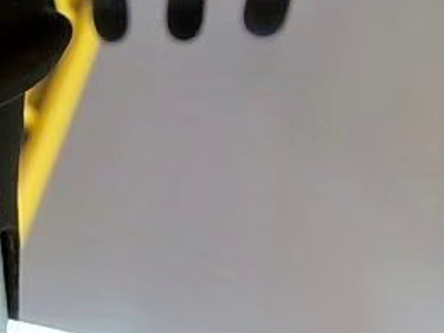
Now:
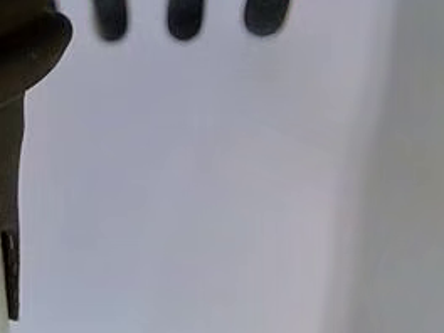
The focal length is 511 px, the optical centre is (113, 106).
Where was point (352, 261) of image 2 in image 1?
out of view
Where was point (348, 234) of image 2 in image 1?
out of view
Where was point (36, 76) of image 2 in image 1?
on the gripper
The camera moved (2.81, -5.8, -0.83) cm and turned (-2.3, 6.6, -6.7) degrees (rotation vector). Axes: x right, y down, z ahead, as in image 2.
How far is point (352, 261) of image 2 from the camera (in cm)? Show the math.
Same point in image 1: out of view, so can't triangulate
Estimated depth ≈ 67.7 cm
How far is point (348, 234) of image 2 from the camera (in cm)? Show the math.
Same point in image 1: out of view, so can't triangulate
Estimated depth ≈ 69.5 cm
